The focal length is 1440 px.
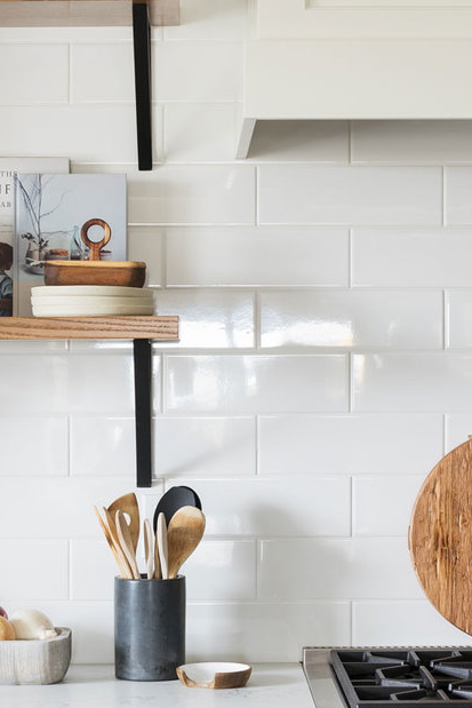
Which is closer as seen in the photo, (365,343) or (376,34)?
(376,34)

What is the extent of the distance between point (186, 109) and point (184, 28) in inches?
5.8

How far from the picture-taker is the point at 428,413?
2.54m

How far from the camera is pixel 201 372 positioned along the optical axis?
8.33 feet

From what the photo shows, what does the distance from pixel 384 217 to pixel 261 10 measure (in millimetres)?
569

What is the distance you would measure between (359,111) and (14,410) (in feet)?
2.81

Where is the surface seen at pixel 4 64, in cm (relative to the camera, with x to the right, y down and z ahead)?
(-41, -52, 253)

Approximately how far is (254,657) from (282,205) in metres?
0.79

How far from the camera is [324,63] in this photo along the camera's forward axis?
2088 millimetres

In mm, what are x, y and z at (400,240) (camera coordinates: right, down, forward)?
(291, -201, 2535)

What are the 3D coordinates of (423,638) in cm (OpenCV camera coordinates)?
(32, 49, 255)

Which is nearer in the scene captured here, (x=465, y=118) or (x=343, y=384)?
(x=465, y=118)

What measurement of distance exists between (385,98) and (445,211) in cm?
49

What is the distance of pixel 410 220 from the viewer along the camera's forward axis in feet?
8.31

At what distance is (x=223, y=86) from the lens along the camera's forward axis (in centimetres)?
253

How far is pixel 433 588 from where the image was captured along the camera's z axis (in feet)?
8.28

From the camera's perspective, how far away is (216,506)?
8.35ft

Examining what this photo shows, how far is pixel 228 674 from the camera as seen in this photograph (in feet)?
7.46

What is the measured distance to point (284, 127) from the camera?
2.47 metres

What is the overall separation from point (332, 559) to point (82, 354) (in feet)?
1.85
